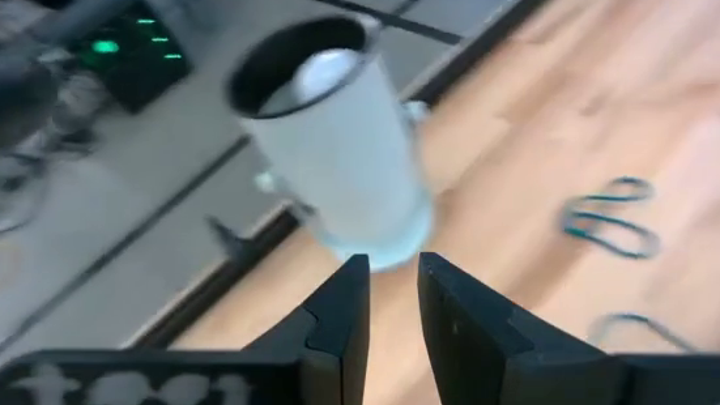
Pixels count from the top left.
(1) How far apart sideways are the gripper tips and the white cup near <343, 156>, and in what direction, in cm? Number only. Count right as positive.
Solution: -2.1
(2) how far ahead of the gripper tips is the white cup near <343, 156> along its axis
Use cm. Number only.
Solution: 17.1
